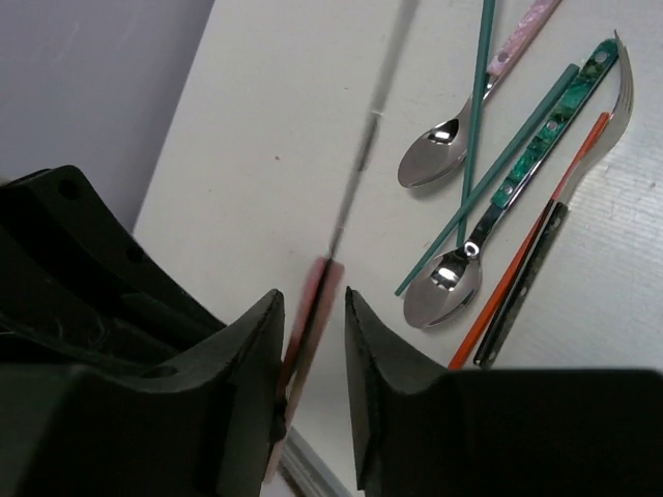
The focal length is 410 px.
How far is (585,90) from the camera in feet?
0.789

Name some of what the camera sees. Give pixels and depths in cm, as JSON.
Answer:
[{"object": "orange chopstick", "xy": [482, 318], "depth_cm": 26.9}]

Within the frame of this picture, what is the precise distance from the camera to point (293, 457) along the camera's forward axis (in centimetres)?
36.3

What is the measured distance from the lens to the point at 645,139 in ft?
0.740

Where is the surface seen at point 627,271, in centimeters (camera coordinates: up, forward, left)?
(-0.9, 22.4, -16.5)

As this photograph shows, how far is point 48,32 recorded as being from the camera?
0.496 metres

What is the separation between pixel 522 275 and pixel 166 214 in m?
0.471

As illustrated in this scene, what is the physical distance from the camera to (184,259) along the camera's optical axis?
1.692ft

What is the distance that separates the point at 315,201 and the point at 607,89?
9.25 inches

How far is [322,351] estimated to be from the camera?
13.99 inches

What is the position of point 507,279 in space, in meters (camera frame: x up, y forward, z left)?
(-0.016, 0.262, -0.113)

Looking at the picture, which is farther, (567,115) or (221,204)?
(221,204)

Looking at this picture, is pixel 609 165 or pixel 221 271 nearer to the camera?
pixel 609 165

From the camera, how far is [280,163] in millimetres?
422

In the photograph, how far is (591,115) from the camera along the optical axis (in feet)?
0.801

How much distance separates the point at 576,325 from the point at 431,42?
237 millimetres

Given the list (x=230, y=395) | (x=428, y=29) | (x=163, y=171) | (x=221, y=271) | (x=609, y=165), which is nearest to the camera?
(x=230, y=395)

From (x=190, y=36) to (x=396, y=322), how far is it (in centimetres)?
53.5
